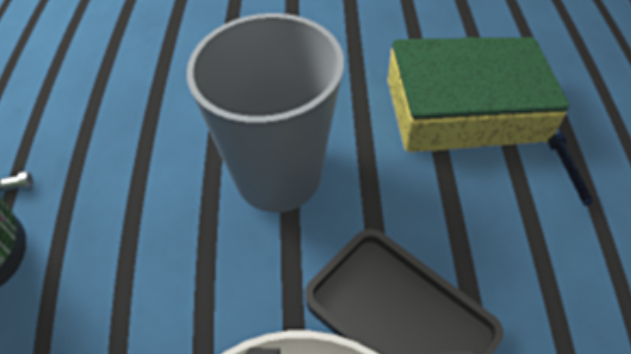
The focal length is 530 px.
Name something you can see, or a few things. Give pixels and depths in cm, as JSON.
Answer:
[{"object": "tray", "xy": [400, 310], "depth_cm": 27.1}, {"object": "cup", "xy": [269, 84], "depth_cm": 30.3}, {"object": "sponge", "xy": [473, 92], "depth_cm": 31.3}, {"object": "bolt", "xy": [570, 167], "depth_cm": 31.6}]

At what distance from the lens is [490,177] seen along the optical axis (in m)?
0.322

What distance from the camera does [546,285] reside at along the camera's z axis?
27.8cm

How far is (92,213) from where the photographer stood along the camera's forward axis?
313mm

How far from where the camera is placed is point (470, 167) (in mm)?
327

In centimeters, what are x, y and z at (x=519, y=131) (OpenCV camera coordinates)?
(13.2, -3.0, 32.5)

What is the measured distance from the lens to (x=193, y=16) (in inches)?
16.55

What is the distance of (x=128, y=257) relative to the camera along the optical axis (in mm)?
296

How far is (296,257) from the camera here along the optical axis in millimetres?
294

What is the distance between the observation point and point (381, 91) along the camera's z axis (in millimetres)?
367
